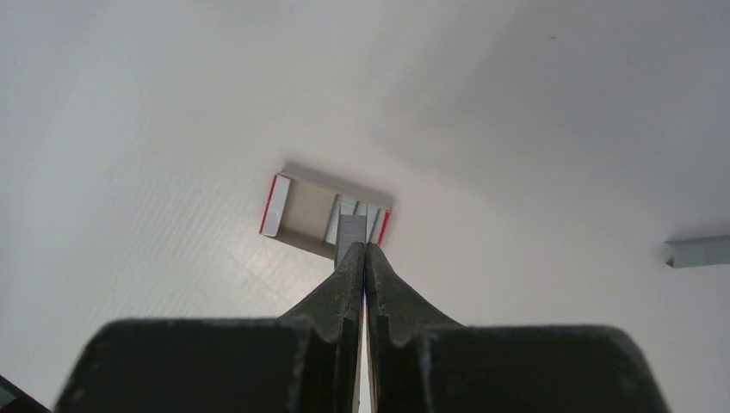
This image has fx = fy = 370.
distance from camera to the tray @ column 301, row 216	21.9cm.
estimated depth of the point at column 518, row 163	19.7cm.
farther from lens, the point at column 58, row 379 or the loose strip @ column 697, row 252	The point at column 58, row 379.
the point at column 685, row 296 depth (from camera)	20.1cm.
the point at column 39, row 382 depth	27.6cm.
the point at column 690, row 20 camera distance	17.2cm.
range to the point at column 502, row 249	20.8cm.
